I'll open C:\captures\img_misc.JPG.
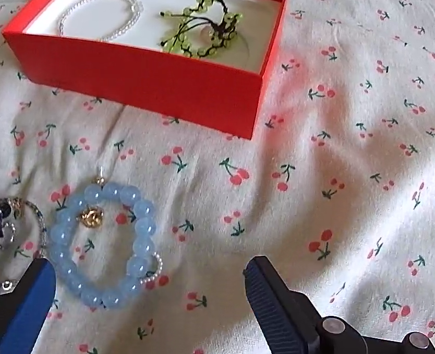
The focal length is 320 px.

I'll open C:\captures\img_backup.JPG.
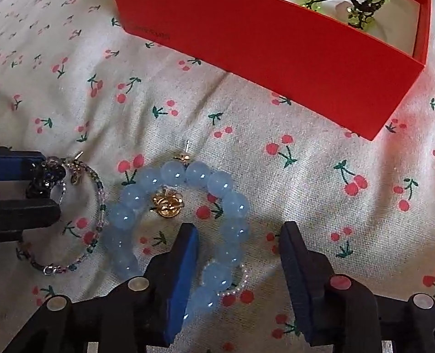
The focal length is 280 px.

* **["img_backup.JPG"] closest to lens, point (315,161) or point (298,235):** Point (298,235)
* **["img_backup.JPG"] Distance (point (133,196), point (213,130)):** 5 centimeters
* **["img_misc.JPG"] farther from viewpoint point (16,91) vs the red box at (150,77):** Point (16,91)
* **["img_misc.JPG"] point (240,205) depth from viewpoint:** 18 centimeters
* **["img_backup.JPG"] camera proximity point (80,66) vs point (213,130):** Point (213,130)
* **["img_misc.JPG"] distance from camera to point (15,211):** 17 centimeters
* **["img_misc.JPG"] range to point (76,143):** 19 centimeters
